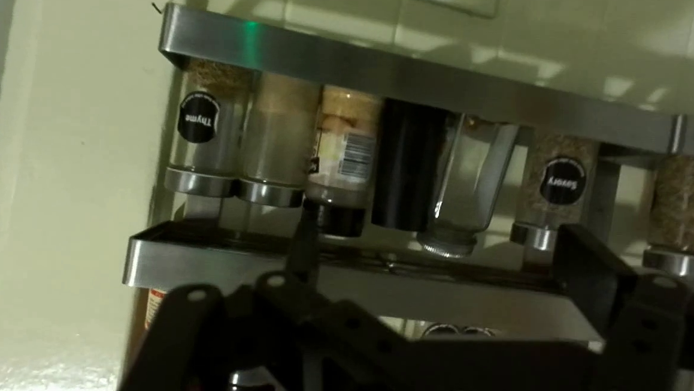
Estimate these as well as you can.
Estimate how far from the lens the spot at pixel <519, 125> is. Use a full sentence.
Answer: From where the picture was taken, the spot at pixel <519, 125> is about 26.2 cm away.
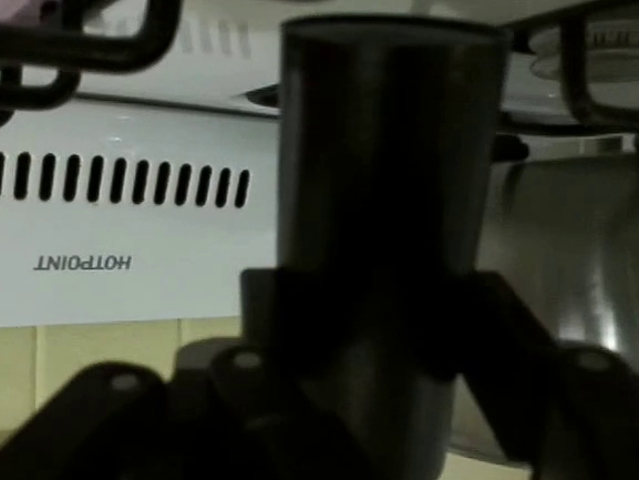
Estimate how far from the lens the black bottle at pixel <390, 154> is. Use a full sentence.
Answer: From where the picture was taken, the black bottle at pixel <390, 154> is about 13.8 cm away.
